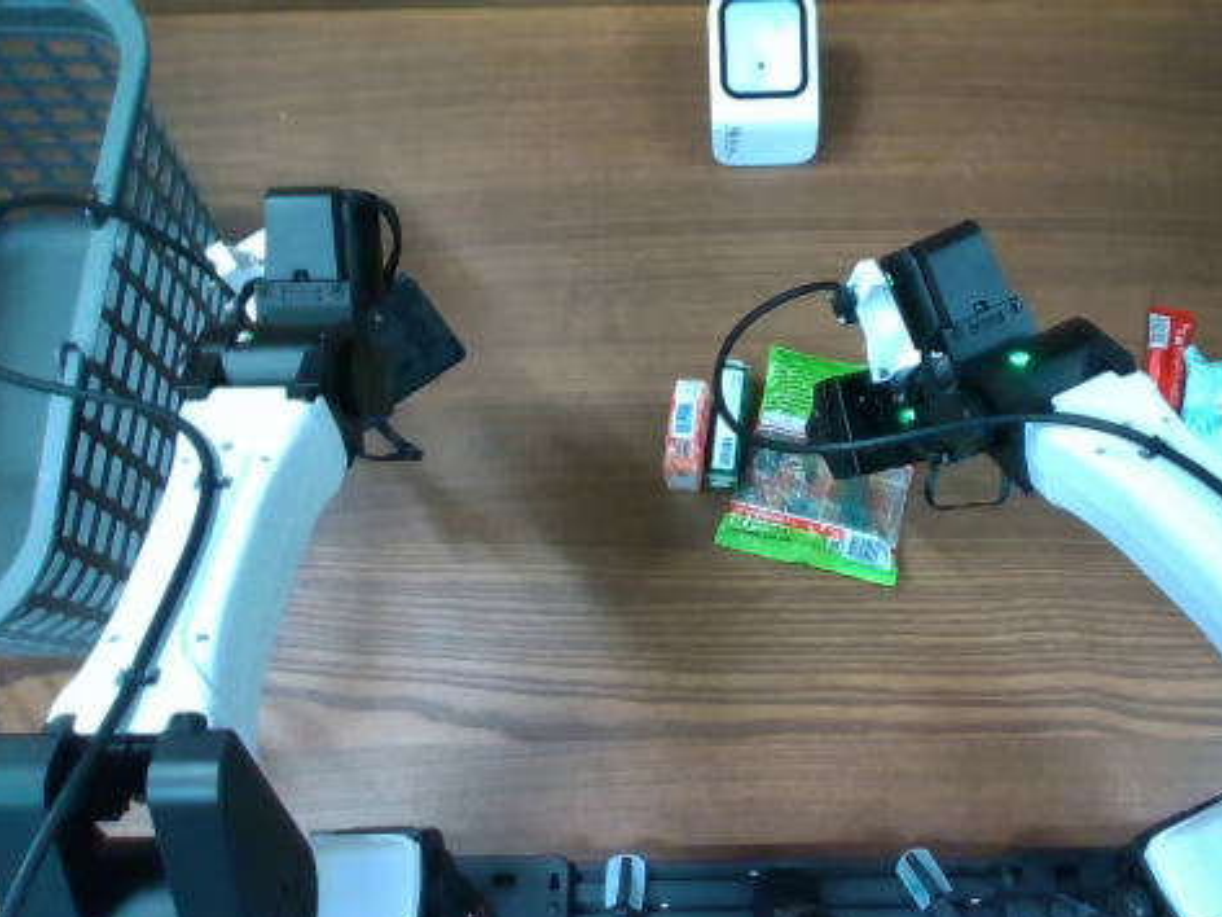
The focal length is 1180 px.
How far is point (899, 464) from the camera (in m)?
0.76
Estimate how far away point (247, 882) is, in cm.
42.2
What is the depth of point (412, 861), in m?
0.67
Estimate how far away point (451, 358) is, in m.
0.78
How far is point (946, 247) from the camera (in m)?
0.64
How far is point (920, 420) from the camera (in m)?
0.71
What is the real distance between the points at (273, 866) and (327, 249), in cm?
31.3
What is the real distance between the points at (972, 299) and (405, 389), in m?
0.36
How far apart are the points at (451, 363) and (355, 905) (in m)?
0.34
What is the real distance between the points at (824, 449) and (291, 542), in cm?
39.1
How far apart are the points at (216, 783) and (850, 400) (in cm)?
45.2
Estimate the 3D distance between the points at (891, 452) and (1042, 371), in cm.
18.1
